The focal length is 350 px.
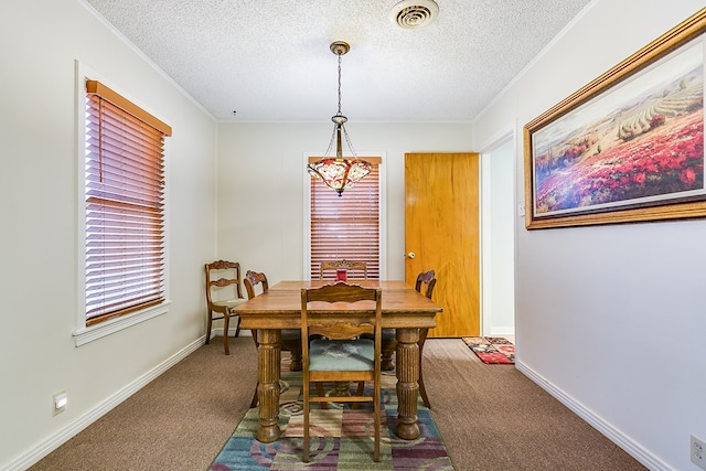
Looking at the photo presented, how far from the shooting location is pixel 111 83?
2.41 meters

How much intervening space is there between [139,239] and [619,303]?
3312 mm

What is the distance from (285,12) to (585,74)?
1.96 m

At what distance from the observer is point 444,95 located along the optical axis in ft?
11.5

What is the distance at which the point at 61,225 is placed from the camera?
1983 millimetres

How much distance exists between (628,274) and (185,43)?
3.25 m

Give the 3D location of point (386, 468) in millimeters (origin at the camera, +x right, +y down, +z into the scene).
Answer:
(168, 1160, 1737)

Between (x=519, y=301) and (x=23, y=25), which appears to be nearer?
(x=23, y=25)

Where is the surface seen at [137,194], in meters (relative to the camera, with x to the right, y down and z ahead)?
(-1.70, -0.32, 2.74)

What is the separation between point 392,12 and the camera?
7.03 feet

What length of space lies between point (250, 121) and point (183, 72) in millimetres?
1234

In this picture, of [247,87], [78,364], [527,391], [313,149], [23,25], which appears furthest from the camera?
[313,149]

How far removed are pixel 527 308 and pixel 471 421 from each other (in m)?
1.18

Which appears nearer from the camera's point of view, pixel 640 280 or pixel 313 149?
pixel 640 280

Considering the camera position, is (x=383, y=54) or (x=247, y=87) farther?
(x=247, y=87)

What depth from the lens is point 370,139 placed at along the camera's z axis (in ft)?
14.0

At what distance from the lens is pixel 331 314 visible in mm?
1912

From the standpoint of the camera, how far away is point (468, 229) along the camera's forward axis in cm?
405

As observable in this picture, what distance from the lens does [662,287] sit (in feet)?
5.48

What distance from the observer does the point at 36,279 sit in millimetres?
1828

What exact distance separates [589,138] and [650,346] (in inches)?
48.9

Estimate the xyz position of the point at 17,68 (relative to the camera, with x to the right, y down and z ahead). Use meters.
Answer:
(-1.67, -0.83, 1.73)

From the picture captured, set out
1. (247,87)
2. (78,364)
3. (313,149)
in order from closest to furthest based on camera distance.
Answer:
(78,364)
(247,87)
(313,149)
